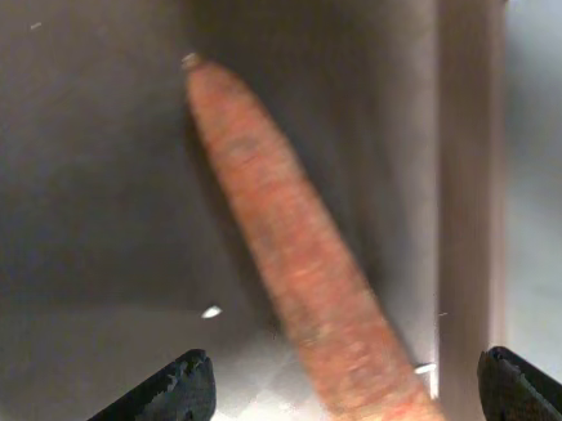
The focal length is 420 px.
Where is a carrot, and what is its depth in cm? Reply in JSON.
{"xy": [387, 420], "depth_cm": 10.1}
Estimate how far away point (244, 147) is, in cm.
9.5
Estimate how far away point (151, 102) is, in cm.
10.3
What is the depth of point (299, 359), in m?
0.119
